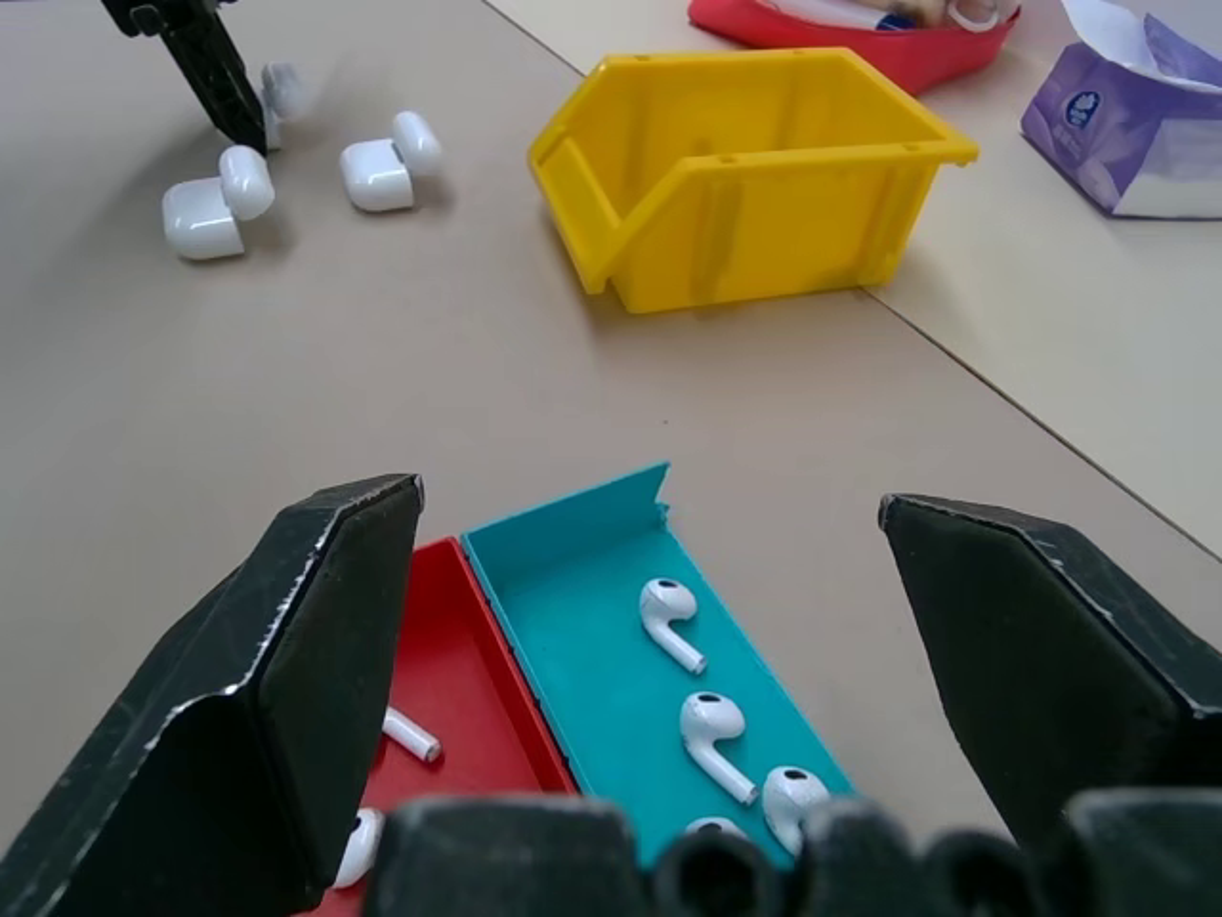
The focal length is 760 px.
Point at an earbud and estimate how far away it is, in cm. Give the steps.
Location: (669, 600)
Opposite edges: (663, 580), (677, 661)
Size in pixels = sqrt((677 - 663)^2 + (661 - 580)^2) = 82 px
True size: about 2.5 cm
Depth = focal length * true size / size in pixels = 760 * 2.5 / 82 = 23.2 cm
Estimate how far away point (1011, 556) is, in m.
0.074
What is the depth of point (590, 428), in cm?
29.3
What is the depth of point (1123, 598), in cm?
6.5
